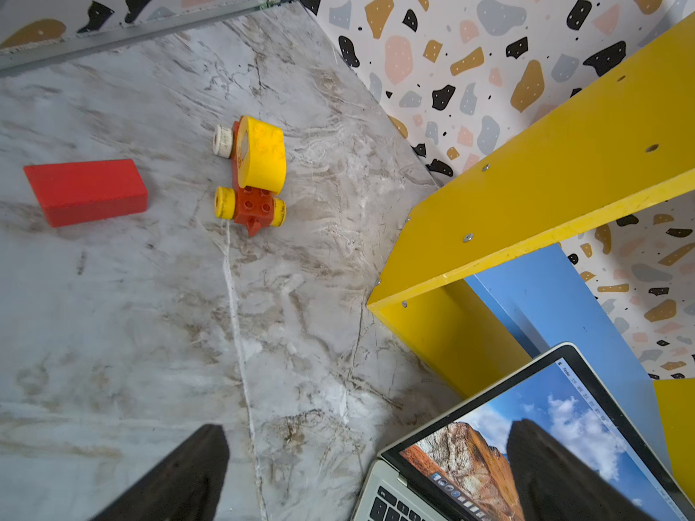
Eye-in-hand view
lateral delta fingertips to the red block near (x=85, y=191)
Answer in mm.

193 millimeters left

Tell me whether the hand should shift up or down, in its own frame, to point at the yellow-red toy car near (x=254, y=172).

up

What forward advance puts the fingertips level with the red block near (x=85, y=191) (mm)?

~138 millimeters

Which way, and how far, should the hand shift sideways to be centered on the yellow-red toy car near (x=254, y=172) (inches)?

3.8 inches left

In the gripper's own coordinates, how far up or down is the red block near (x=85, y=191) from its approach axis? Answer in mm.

43 millimeters up

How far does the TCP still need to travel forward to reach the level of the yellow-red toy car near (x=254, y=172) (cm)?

~19.4 centimeters

